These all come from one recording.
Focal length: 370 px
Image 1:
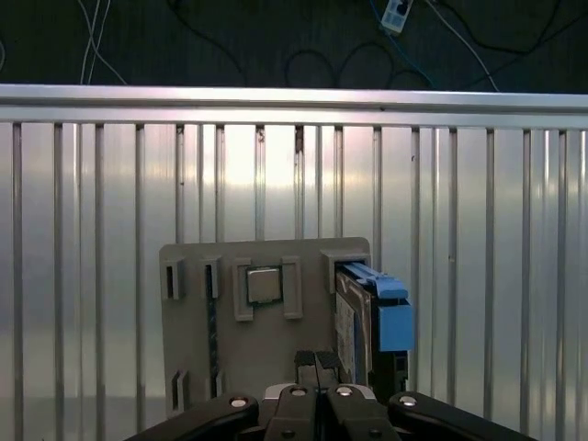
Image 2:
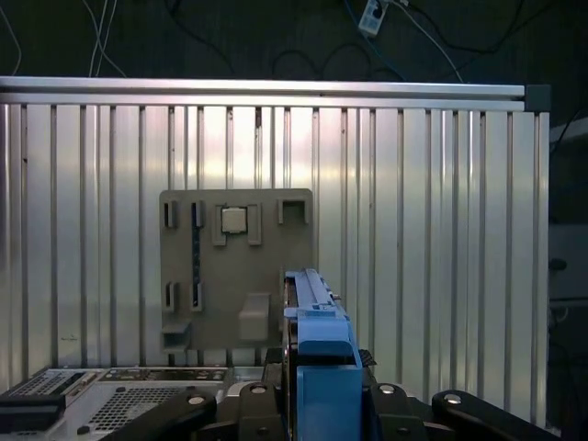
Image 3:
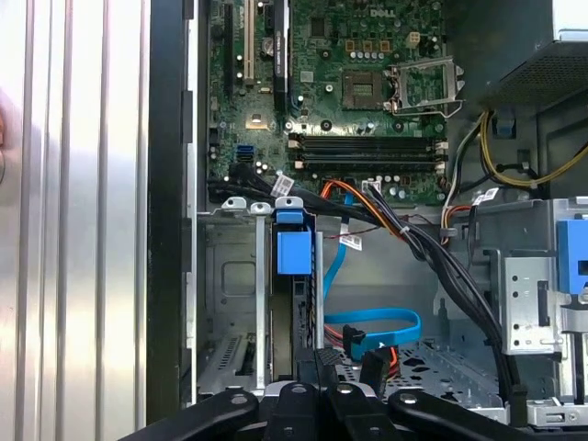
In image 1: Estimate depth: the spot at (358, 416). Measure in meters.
Close to 0.094 metres.
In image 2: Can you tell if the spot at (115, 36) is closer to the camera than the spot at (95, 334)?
no
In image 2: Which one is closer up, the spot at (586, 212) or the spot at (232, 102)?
The spot at (232, 102) is nearer the lens.
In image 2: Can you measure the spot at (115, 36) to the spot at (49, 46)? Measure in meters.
~0.244 metres
